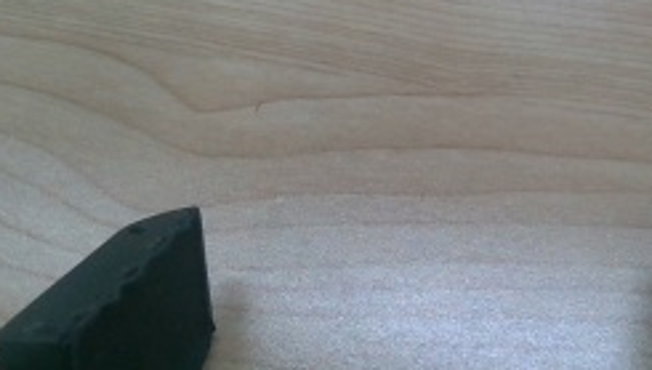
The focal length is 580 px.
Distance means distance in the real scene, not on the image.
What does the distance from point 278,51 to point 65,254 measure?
0.061 meters

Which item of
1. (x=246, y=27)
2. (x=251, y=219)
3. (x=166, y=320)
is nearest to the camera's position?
(x=166, y=320)

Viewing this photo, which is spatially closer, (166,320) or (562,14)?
(166,320)

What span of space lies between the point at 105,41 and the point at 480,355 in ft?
0.356

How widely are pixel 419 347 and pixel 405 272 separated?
0.014 m

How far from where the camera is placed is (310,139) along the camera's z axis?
122 mm

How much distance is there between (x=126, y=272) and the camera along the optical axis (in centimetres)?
7.2

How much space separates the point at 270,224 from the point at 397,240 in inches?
0.97

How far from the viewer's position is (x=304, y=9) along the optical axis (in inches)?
5.52

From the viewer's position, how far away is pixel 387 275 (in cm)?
10.6

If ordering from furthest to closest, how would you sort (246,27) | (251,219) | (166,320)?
(246,27) → (251,219) → (166,320)

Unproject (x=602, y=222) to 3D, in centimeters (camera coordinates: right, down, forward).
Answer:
(5.3, 0.7, 10.6)

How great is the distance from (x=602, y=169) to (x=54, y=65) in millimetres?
122

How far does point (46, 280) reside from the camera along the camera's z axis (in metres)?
0.112

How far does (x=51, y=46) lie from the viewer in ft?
0.468

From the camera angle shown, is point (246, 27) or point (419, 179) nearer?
point (419, 179)

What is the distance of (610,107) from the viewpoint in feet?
0.386

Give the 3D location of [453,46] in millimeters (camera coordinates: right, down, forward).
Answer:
(29, -31, 130)

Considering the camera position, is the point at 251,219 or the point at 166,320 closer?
the point at 166,320

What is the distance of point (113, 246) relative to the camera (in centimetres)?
8.0

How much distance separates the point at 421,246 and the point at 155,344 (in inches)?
2.02

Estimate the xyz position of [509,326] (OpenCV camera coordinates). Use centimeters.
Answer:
(3.2, 2.5, 9.8)

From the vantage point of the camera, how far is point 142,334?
7.3 centimetres
